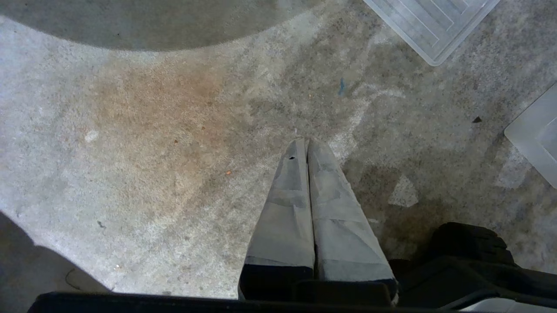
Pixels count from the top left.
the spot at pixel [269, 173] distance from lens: 52.6cm.
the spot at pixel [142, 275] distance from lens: 57.2cm.
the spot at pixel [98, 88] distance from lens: 49.1cm.
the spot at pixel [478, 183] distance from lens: 53.0cm.
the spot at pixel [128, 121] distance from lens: 50.3cm.
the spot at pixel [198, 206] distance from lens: 53.7cm.
